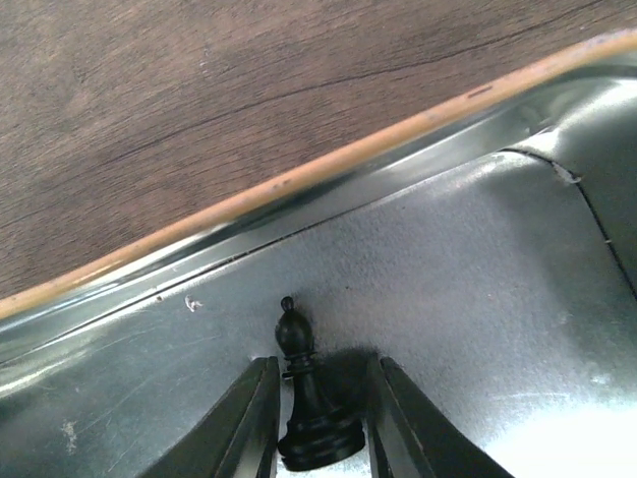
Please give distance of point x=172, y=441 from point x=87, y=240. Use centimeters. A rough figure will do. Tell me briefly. The distance is about 6 cm.
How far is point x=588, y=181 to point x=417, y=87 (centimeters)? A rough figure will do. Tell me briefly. Best guess: 5 cm.
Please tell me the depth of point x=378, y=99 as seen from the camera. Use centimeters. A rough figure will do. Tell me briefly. Point x=378, y=99 sits about 11 cm away.
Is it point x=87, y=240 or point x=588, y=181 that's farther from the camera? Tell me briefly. Point x=87, y=240 is further.
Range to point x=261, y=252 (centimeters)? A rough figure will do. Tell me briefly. 11 cm or so.
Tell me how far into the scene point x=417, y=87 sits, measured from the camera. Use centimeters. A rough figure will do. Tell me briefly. Looks like 11 cm.
